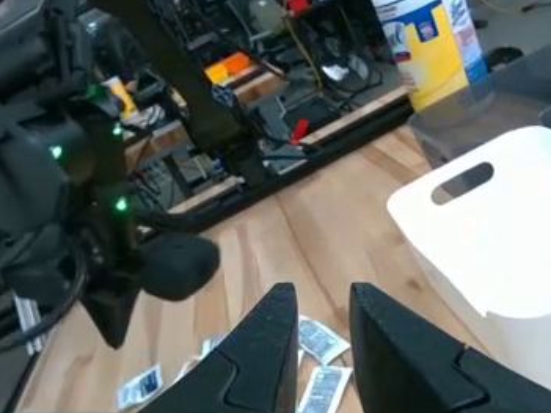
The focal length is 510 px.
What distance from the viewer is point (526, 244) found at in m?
0.406

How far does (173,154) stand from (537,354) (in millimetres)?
1657

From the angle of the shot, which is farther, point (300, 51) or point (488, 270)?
point (300, 51)

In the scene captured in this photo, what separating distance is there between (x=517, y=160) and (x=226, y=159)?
0.450 m

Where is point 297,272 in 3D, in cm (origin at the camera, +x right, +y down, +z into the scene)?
(2.4, 7.1, 55.0)

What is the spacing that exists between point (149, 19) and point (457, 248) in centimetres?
44.1

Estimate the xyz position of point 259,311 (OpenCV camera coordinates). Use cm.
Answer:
(-0.3, 1.9, 9.0)

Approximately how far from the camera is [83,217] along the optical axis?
1.245 feet

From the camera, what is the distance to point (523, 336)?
0.250 m

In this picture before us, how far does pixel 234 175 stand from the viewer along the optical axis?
2.615ft

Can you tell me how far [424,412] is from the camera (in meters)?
0.067

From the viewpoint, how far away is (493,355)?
32.6 centimetres

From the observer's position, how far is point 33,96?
14.15 inches

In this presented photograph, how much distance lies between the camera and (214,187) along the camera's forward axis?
34.60 inches

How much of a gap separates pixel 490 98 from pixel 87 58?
42.4 cm

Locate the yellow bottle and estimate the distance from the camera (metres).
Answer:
(432, 14), 0.629 metres

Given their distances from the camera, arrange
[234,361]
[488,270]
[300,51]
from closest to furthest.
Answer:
[234,361], [488,270], [300,51]

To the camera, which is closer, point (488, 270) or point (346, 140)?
point (488, 270)
